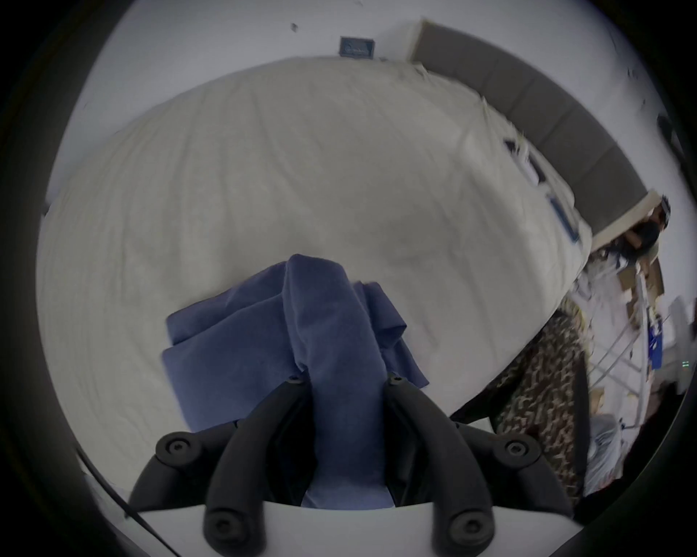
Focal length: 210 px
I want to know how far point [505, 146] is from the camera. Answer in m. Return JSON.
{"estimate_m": 0.372}
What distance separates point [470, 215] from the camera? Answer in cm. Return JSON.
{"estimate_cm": 26.3}
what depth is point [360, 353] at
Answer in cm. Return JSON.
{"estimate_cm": 10.4}
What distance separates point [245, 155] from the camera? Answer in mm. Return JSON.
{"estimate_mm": 246}
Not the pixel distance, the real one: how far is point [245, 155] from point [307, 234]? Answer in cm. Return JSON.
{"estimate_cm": 17.7}
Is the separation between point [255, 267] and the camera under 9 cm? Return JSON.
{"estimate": false}
